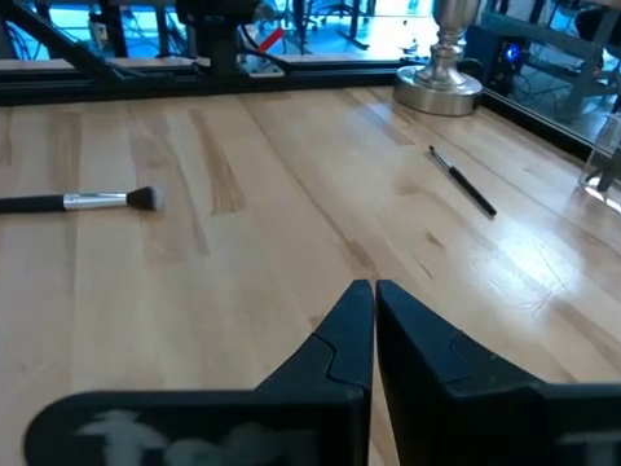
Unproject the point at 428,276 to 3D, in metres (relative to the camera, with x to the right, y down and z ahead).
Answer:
(0.087, 0.032, 0.303)

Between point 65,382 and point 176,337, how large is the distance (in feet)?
0.187

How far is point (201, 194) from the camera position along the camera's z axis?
375mm

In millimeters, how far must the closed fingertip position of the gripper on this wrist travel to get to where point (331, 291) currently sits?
180

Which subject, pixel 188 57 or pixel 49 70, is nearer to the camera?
pixel 49 70

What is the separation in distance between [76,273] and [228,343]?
120 millimetres

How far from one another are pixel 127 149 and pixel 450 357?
0.434 meters

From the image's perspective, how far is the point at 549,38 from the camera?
298.5 centimetres

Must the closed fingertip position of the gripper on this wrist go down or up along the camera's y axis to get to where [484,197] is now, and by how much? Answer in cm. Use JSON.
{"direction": "up", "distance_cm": 5.2}

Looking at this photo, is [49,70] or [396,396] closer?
[396,396]

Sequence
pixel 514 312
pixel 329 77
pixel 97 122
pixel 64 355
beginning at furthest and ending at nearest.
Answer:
pixel 329 77, pixel 97 122, pixel 514 312, pixel 64 355

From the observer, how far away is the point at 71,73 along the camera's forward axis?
53.9 cm

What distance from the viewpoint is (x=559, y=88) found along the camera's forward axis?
10.680 feet

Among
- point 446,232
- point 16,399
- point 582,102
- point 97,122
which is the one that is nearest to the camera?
point 16,399

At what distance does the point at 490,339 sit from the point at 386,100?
438mm

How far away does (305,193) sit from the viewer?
0.385 m

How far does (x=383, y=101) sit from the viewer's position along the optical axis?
0.603 meters

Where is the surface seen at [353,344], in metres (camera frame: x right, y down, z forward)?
(0.007, 0.019, 0.070)

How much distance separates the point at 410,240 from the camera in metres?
0.337

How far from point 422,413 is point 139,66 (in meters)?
0.629

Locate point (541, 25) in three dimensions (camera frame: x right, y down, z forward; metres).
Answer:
(1.773, -1.594, 3.069)

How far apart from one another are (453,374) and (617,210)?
440 millimetres

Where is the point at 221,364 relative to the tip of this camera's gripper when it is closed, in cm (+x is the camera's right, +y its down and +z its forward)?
(-6.7, 5.5, 12.9)

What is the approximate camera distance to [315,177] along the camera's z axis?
411 mm

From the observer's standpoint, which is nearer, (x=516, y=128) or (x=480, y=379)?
(x=480, y=379)

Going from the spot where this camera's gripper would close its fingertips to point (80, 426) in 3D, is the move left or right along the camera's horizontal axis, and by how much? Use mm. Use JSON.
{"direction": "left", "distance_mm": 37}

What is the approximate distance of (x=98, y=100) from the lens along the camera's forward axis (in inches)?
20.82
